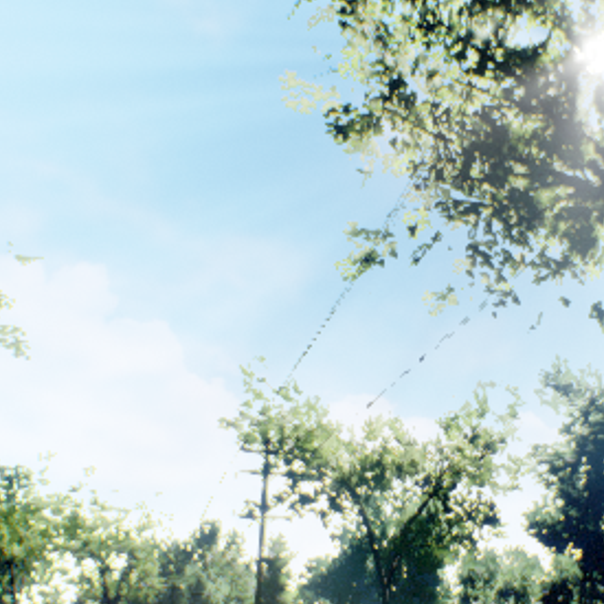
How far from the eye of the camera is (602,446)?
50.8 meters

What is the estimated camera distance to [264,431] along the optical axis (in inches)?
1389

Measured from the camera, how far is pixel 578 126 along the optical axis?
462 inches

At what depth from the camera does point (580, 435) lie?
53.1 metres

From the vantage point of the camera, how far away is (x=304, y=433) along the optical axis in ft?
123

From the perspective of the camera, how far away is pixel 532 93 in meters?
10.3

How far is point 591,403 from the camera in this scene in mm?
50778
